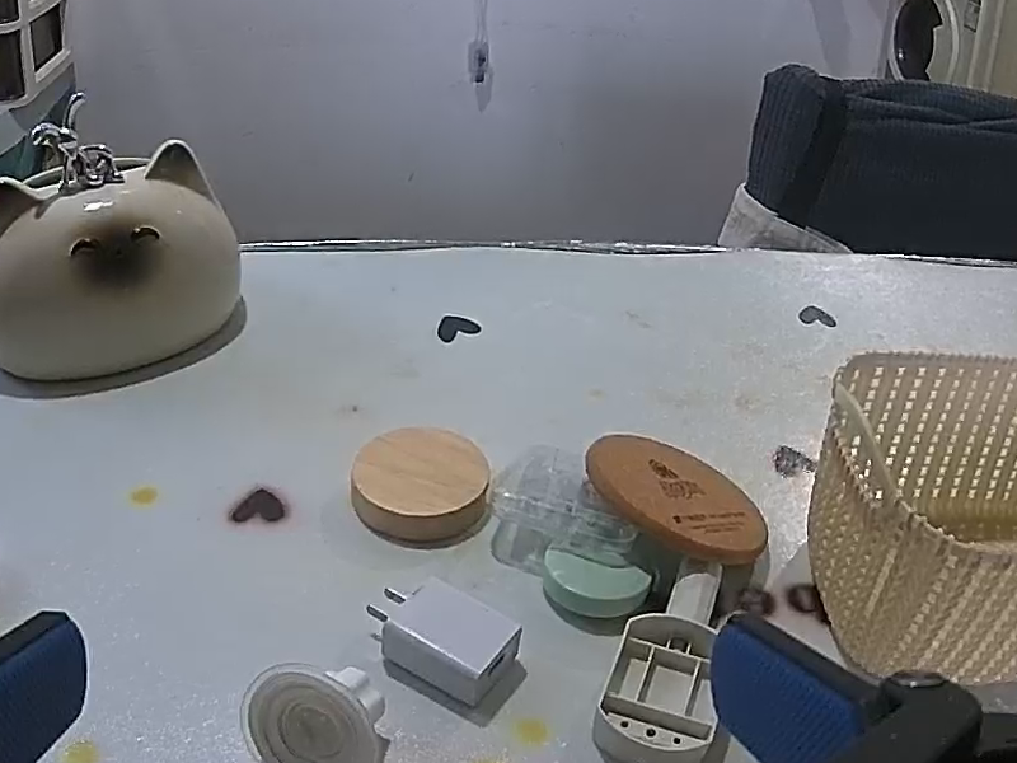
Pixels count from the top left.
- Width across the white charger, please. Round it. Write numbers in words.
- five centimetres
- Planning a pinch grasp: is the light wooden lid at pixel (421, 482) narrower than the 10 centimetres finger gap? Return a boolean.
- true
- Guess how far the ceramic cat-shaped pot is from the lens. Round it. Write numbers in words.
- fifty-two centimetres
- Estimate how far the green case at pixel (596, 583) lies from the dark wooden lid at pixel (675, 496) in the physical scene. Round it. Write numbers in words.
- six centimetres
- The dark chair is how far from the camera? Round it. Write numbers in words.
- eighty centimetres
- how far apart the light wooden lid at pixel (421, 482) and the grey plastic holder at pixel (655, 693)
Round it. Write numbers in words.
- fifteen centimetres
